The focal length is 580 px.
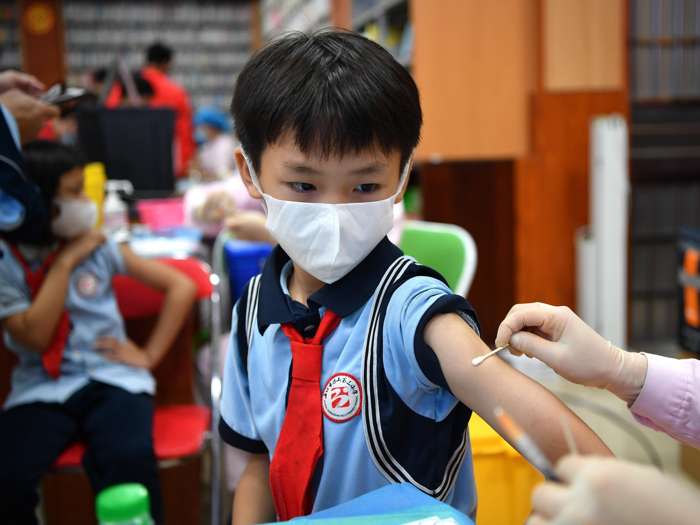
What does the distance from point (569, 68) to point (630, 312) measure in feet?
4.49

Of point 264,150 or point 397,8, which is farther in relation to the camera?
point 397,8

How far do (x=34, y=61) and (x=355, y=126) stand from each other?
8.52 metres

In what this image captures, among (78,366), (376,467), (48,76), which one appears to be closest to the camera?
(376,467)

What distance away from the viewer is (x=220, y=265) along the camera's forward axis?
1.65m

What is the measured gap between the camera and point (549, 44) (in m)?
2.91

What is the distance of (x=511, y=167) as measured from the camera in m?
3.05

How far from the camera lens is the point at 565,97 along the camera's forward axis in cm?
296

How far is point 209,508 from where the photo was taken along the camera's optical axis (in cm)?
182

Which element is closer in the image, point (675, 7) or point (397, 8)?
point (675, 7)

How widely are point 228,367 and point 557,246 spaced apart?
8.45ft

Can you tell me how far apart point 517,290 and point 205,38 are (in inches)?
277

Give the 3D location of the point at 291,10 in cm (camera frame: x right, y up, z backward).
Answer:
(-68, 292, -669)

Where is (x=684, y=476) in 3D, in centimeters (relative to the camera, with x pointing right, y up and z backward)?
(107, -68, -184)

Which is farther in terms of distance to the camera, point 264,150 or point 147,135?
point 147,135

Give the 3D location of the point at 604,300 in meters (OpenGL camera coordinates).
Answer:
(1.23, -0.18, -2.79)

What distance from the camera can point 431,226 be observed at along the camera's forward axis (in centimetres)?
155

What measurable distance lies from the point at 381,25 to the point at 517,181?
5.53 ft

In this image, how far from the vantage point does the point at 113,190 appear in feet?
8.24

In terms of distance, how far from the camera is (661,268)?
3.22 m

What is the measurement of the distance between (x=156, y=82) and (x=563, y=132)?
132 inches

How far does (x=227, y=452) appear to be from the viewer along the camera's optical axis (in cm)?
143

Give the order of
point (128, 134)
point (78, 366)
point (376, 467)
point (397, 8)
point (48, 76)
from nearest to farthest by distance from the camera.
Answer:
point (376, 467)
point (78, 366)
point (128, 134)
point (397, 8)
point (48, 76)
